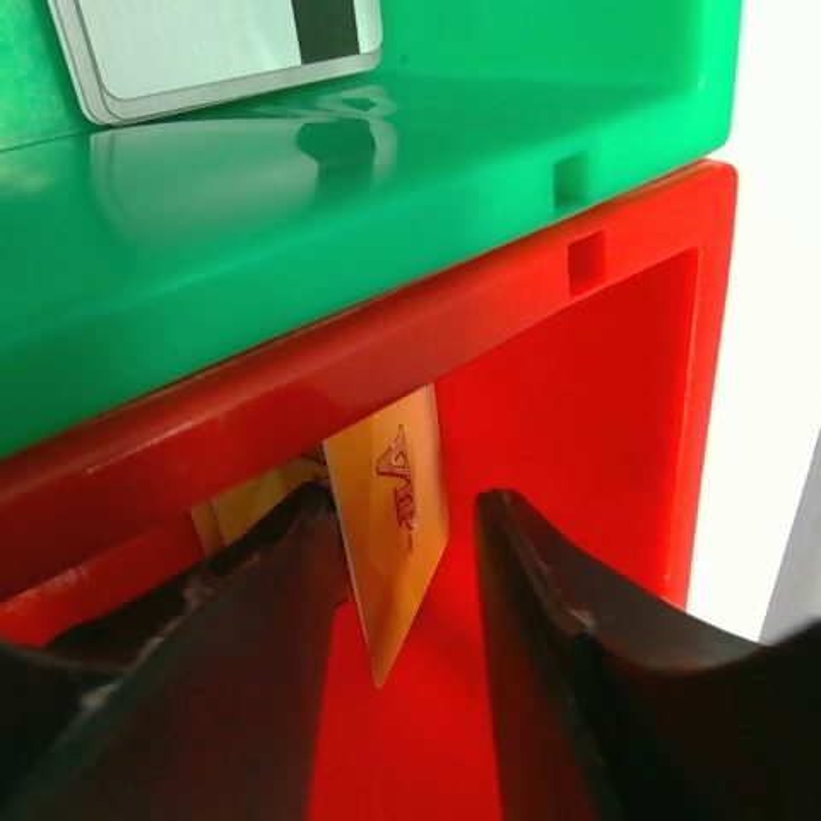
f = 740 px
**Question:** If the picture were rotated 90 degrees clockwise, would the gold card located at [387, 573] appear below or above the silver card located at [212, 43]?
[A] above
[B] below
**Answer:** [B] below

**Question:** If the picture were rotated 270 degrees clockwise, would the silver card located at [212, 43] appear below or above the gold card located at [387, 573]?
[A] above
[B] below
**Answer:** [B] below

